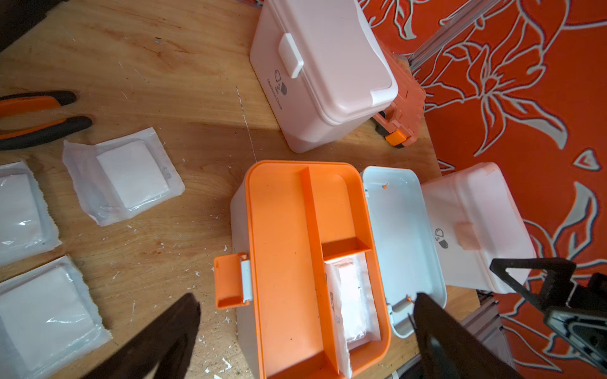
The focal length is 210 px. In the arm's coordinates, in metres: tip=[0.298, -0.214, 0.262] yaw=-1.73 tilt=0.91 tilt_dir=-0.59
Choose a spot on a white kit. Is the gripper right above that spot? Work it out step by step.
White kit: at (476, 223)
Going straight down, the gripper lands at: (246, 282)
Error right in the image ≈ 0.396 m
Error up in the image ≈ 0.078 m
Image right, in the arm's axes = (cos(yaw), sin(yaw)) = (cos(-1.73), sin(-1.73)) = (-0.159, -0.987)
Image up, in the arm's axes = (-sin(yaw), cos(yaw)) = (0.987, -0.159)
Move = error right × image right + error up × image up = 0.396 × (-0.159, -0.987) + 0.078 × (0.987, -0.159) = (0.014, -0.403) m
Target = tip + move = (0.298, -0.214) + (0.014, -0.403) = (0.312, -0.617) m
Distance to move = √(0.014² + (-0.403)²) = 0.403 m
Lined up (within 0.02 m)? 0.403 ≥ 0.02, so no
